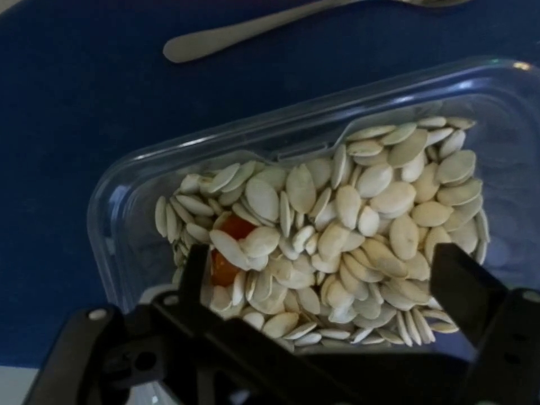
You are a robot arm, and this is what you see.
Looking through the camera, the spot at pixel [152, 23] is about 8.6 inches away.
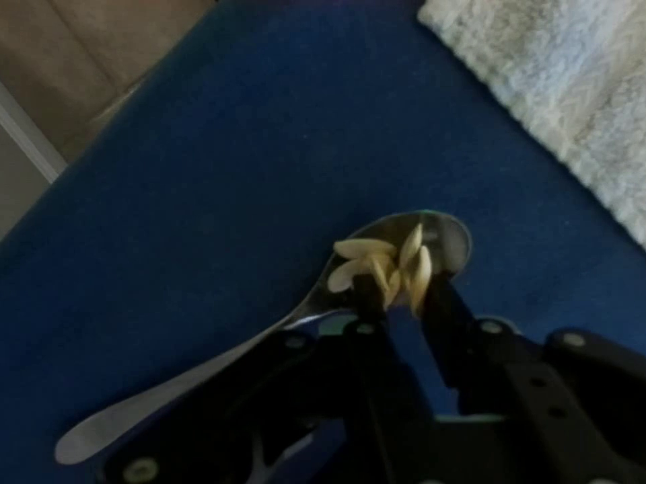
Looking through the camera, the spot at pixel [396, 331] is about 7.4 inches away.
